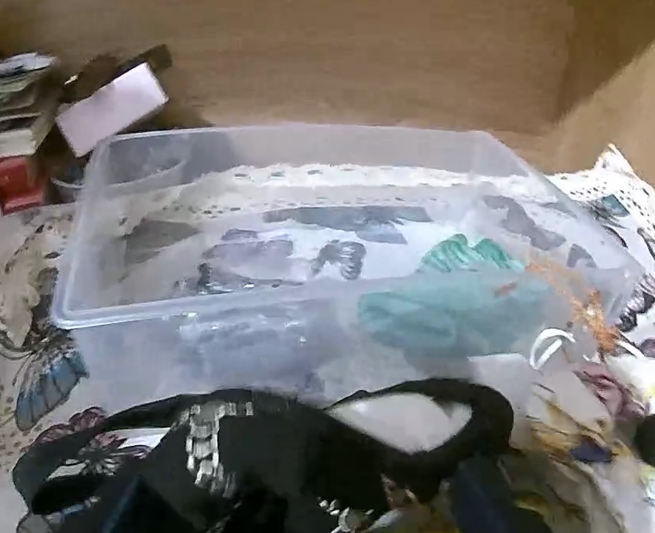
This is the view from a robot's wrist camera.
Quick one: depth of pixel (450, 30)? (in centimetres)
41.4 centimetres
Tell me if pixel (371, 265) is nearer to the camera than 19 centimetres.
nope
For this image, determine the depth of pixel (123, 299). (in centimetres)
24.6 centimetres
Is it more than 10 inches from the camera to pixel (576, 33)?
yep
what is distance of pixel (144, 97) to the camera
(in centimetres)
29.4 centimetres
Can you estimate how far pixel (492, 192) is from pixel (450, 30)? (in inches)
7.9 inches
